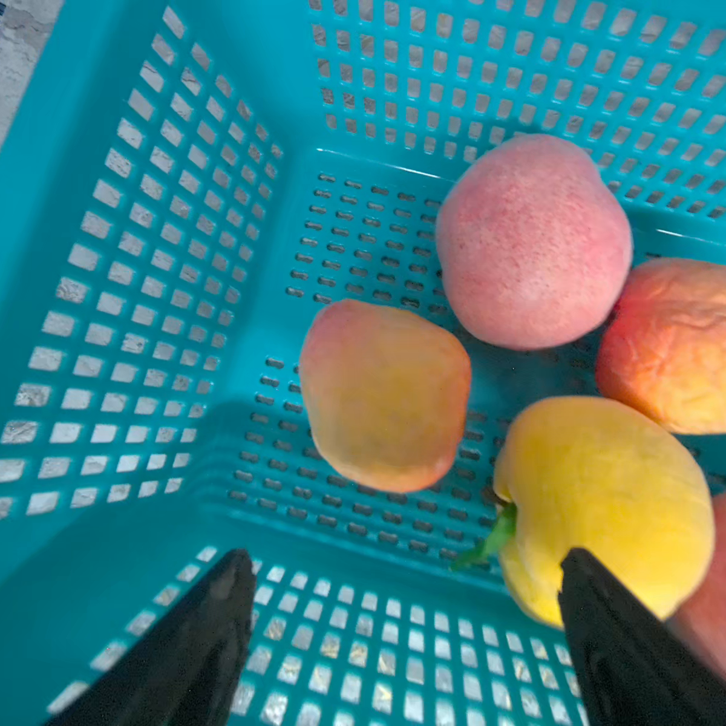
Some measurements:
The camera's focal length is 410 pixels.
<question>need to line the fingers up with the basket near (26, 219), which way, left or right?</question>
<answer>Left.</answer>
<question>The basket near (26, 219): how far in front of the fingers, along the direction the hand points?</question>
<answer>5.2 centimeters.</answer>
